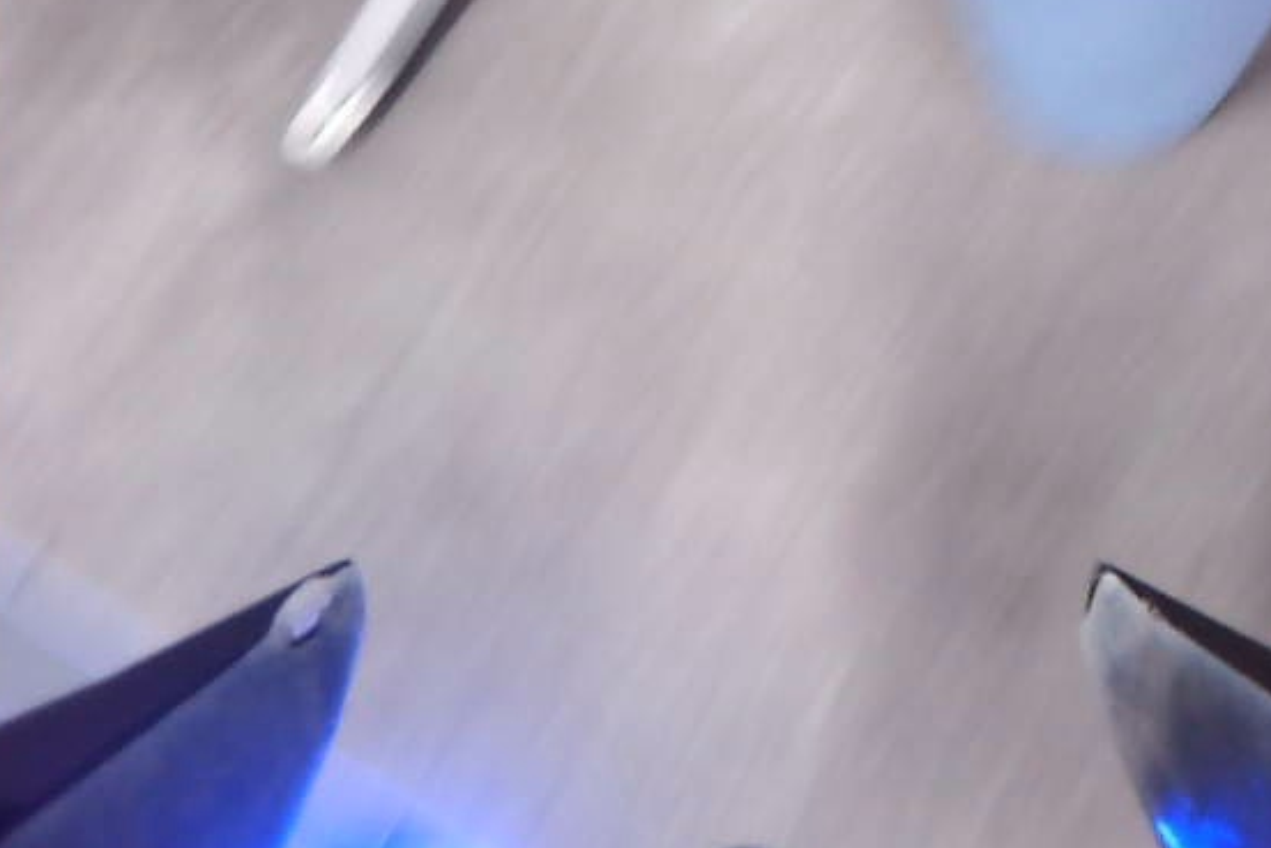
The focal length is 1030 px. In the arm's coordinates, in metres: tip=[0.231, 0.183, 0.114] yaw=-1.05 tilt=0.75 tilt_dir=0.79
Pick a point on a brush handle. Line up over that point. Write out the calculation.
Brush handle: pixel (415, 1)
Where the gripper would land: (836, 662)
Error right in the image: about -0.117 m
Error up in the image: about 0.188 m
Image right, in the arm's axes = (cos(yaw), sin(yaw)) = (cos(-1.05), sin(-1.05)) = (0.498, -0.867)
Image up, in the arm's axes = (-sin(yaw), cos(yaw)) = (0.867, 0.498)
Move = error right * image right + error up * image up = -0.117 * (0.498, -0.867) + 0.188 * (0.867, 0.498) = (0.105, 0.195) m
New position = tip + move = (0.231, 0.183) + (0.105, 0.195) = (0.336, 0.378) m
Distance to move = sqrt(0.105^2 + 0.195^2) = 0.221 m
Lined up before moving (within 0.02 m)? 0.221 >= 0.02, so no
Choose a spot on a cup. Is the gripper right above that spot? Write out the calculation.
Cup: pixel (1127, 1)
Where the gripper would land: (836, 662)
Error right in the image: about 0.060 m
Error up in the image: about 0.092 m
Image right, in the arm's axes = (cos(yaw), sin(yaw)) = (cos(-1.05), sin(-1.05)) = (0.498, -0.867)
Image up, in the arm's axes = (-sin(yaw), cos(yaw)) = (0.867, 0.498)
Move = error right * image right + error up * image up = 0.060 * (0.498, -0.867) + 0.092 * (0.867, 0.498) = (0.110, -0.006) m
New position = tip + move = (0.231, 0.183) + (0.110, -0.006) = (0.341, 0.177) m
Distance to move = sqrt(0.110^2 + (-0.006)^2) = 0.110 m
Lined up (within 0.02 m)? 0.110 >= 0.02, so no
